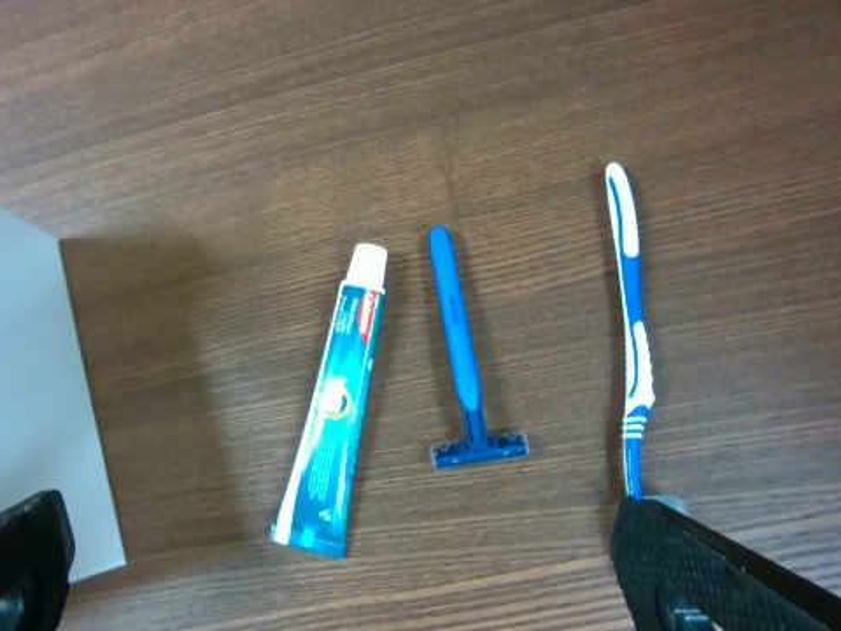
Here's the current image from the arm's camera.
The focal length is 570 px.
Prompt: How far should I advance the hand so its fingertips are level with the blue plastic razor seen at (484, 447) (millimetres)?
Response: about 129 millimetres

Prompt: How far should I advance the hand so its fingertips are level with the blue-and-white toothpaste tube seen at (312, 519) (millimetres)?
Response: about 122 millimetres

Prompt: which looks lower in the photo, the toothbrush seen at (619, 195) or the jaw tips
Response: the jaw tips

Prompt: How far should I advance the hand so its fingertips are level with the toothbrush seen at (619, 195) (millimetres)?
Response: about 195 millimetres

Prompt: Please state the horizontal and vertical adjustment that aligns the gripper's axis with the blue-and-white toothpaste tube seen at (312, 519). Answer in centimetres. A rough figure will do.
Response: left 2 centimetres, down 12 centimetres

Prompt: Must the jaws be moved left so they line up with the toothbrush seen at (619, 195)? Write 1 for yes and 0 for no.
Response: 0

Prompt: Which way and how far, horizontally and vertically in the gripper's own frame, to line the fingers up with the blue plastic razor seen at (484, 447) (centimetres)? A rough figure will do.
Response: right 6 centimetres, down 8 centimetres

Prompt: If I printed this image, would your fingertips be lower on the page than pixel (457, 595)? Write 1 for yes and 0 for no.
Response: 0

